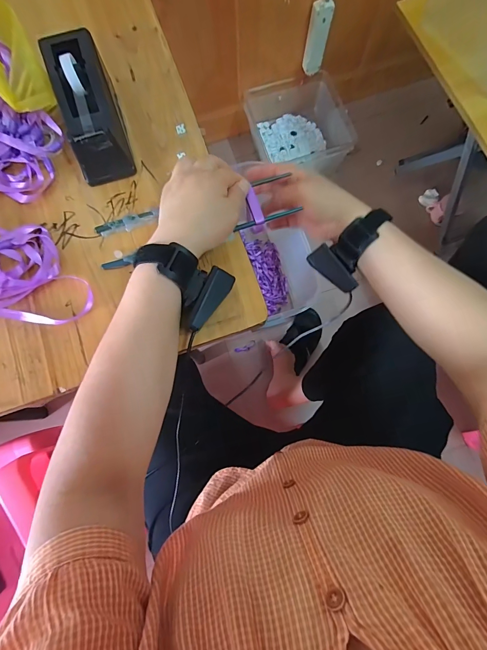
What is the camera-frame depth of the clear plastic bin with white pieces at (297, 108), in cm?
114.2
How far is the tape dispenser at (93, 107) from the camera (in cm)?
37.4
